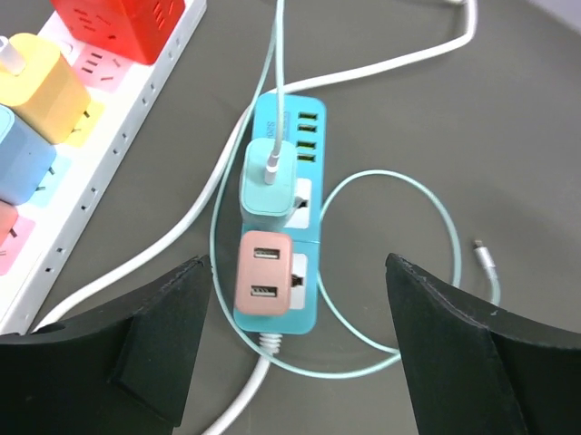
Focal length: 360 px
Question: how far between the teal socket strip located at [277, 323] and the red cube located at [123, 27]
Report lengths in centimetres. Tell me briefly.
Answer: Just about 19.8 cm.

Question: Who's closer to the camera, the red cube located at [123, 27] or the yellow plug located at [36, 87]? Tell me briefly.
Answer: The yellow plug is closer.

Question: The teal socket strip located at [277, 323] — depth? Report lengths in centimetres. Tell me briefly.
Answer: Depth: 20.6 cm.

Question: What's the as-the-crow-flies distance from the yellow plug located at [36, 87] to the pink plug located at [263, 272]? Report lengths in centimetres. Tell me briefly.
Answer: They're about 15.2 cm apart.

